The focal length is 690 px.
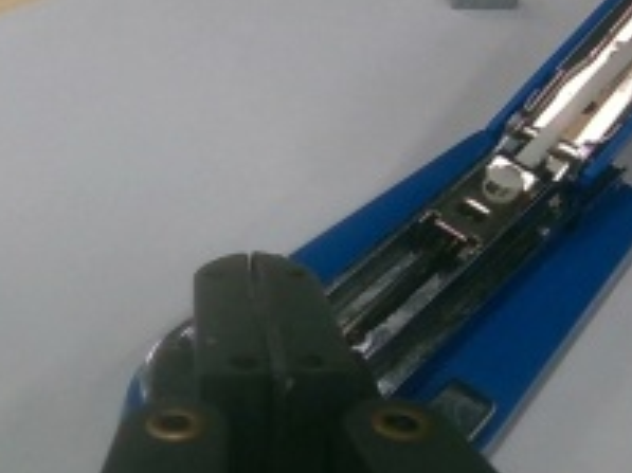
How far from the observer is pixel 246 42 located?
0.794 ft

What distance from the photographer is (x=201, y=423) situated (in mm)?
71

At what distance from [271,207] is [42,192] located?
0.062m

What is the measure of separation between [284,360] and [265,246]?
0.094m

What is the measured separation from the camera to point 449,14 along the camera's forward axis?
269 mm

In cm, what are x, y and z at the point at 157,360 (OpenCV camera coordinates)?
(-2.5, 1.9, 10.5)

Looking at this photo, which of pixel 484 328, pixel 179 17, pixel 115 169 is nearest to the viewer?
pixel 484 328

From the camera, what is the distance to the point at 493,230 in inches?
5.60

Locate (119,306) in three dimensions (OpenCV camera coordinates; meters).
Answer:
(-0.045, 0.016, 0.153)

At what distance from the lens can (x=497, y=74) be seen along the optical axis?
0.791 ft

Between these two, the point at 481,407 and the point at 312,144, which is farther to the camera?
the point at 312,144

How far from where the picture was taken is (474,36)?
10.16 inches

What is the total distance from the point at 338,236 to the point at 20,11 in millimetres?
164

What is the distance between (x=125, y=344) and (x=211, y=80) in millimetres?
107

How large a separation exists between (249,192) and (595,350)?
0.089m

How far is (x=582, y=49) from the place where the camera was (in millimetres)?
179

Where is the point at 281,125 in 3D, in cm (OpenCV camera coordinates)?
(-1.1, -3.3, 21.0)

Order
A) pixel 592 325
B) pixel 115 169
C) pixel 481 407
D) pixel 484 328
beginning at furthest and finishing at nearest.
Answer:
pixel 115 169 > pixel 592 325 > pixel 484 328 > pixel 481 407

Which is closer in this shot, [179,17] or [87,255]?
[87,255]

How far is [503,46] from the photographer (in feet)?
0.836

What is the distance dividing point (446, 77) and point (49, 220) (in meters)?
0.136

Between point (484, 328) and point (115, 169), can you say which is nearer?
point (484, 328)

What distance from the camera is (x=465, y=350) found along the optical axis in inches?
5.54
